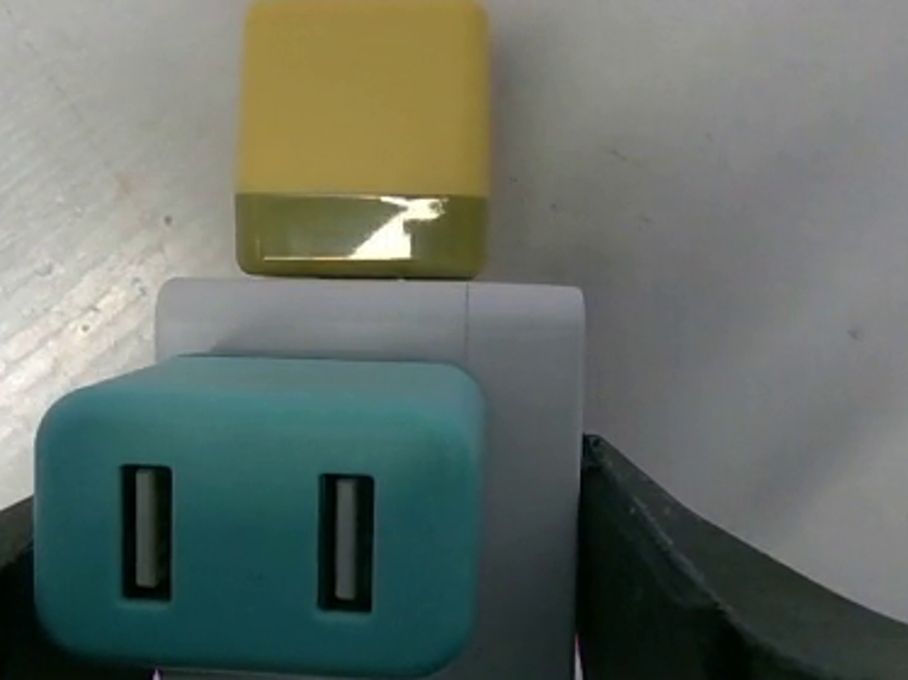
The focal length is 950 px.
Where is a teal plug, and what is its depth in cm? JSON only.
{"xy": [251, 513], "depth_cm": 9.0}
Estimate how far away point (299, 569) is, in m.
0.089
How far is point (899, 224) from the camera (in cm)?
19.5
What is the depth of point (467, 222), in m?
0.147
